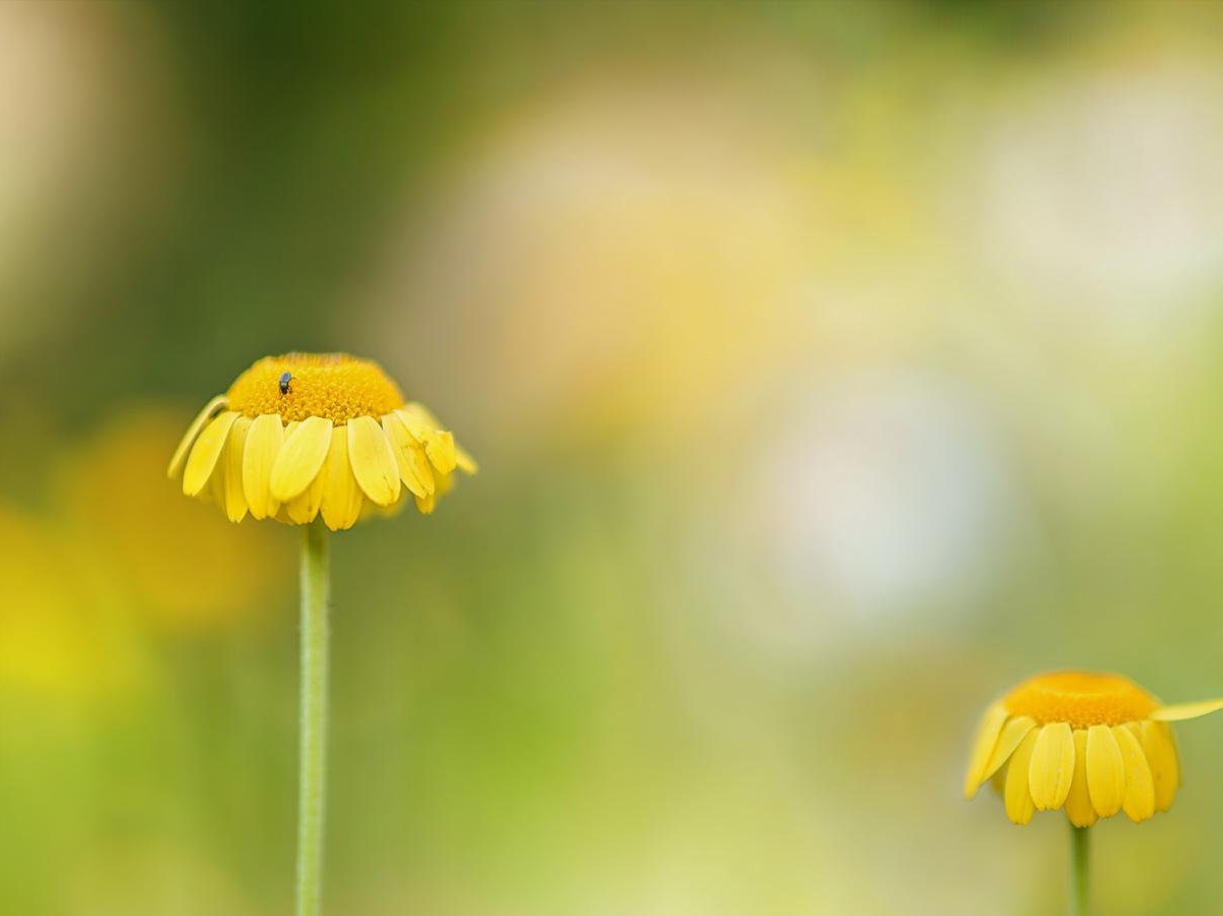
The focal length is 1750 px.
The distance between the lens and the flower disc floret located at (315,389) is 15cm.
